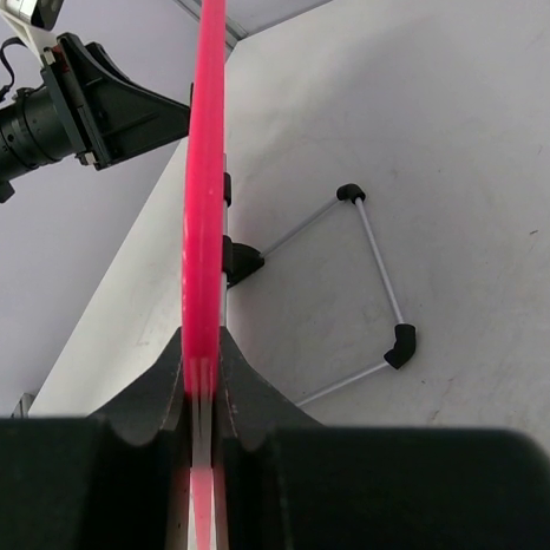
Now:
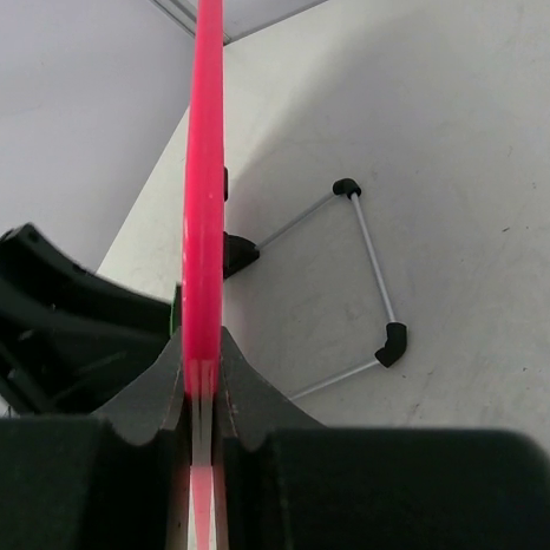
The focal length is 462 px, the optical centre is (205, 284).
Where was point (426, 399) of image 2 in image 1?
[447, 406]
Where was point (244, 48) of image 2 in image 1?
[259, 42]
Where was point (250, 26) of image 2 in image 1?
[265, 20]
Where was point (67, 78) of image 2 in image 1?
hidden
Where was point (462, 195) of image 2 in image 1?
[485, 195]
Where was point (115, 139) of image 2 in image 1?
hidden
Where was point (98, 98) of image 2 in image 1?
hidden
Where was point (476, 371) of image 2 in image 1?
[500, 378]
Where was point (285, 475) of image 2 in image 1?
on the gripper
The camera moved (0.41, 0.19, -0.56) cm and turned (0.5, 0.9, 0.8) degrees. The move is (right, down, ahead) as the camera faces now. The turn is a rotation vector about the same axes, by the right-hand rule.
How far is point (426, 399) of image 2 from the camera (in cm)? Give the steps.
Match in image 1: (447, 406)
Lens distortion: small
With the camera's turn undone = (447, 406) rotated by (-0.5, -0.9, -0.8) degrees = (440, 406)
Disparity in x = 440 - 426 = 14 px
Pixels from centre = 440 - 205 = 235 px
Depth = (focal length × move right - pixels from centre × move ahead) / disparity = (462 × 0.41 - 235 × (-0.56)) / 14 = (189.42 - (-131.6)) / 14 = 321.02 / 14 = 22.9 cm
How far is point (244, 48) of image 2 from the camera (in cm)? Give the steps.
Match in image 1: (259, 42)
Lens distortion: small
With the camera's turn undone = (259, 42) rotated by (-0.5, -0.9, -0.8) degrees = (248, 47)
Disparity in x = 248 - 244 = 4 px, too small to triangulate
Estimated depth ≈ 66.7 cm
